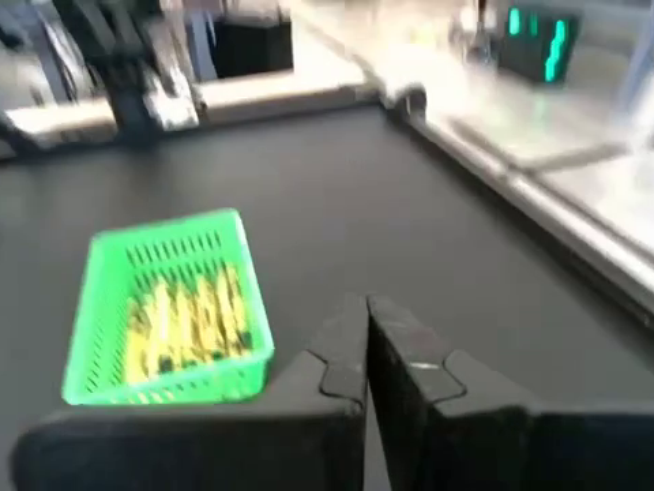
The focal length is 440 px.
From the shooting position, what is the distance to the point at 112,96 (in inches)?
22.67

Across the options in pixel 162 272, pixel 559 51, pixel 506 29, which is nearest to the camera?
pixel 162 272

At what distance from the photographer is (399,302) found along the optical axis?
0.361 m

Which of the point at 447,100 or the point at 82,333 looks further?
the point at 447,100

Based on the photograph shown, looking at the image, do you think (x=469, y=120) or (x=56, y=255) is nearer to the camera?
(x=56, y=255)

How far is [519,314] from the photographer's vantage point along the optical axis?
1.134 feet

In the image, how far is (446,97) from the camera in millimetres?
2909

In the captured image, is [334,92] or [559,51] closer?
[334,92]

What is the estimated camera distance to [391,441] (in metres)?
0.079

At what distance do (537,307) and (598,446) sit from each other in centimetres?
34.5

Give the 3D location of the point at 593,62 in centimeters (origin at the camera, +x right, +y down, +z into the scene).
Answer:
(199.4, -137.2, 331.4)

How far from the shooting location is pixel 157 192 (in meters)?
0.510

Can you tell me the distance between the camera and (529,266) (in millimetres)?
388

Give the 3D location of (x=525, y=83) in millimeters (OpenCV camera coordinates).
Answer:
(1369, -1116, 3064)

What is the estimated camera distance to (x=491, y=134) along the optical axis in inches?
97.65

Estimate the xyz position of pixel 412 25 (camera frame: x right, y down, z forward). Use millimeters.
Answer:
(783, -2028, 4077)

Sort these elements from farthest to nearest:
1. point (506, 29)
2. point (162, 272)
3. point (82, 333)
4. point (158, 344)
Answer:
point (506, 29)
point (162, 272)
point (158, 344)
point (82, 333)

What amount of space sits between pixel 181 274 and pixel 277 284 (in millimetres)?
79

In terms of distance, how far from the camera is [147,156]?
58.5 cm

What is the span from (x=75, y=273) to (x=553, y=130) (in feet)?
8.755

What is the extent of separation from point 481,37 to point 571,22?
82.2cm

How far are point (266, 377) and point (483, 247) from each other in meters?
0.232
